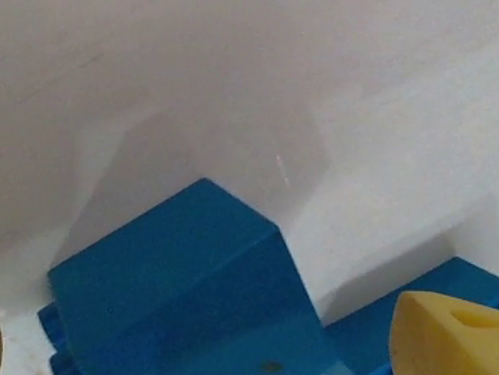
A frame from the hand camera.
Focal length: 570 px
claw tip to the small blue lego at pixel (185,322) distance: 4 millimetres.
